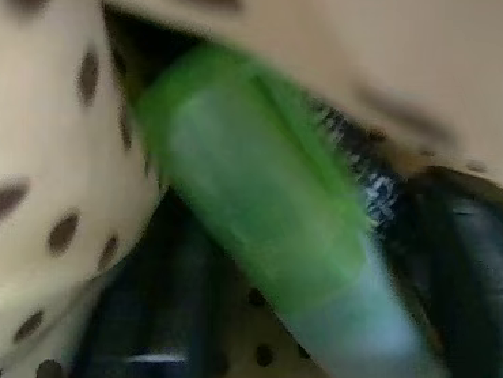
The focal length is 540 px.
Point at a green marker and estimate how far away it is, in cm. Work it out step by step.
Position in the image: (264, 199)
Edge pixels: (268, 302), (373, 220)
Size in the image = sqrt((373 - 268)**2 + (302 - 220)**2) = 133 px
Real size ~ 1.9 cm
Distance = focal length * real size / size in the image = 540 * 1.9 / 133 = 7.7 cm
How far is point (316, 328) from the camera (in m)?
0.077
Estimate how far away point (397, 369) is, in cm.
7.7
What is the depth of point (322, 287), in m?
0.073
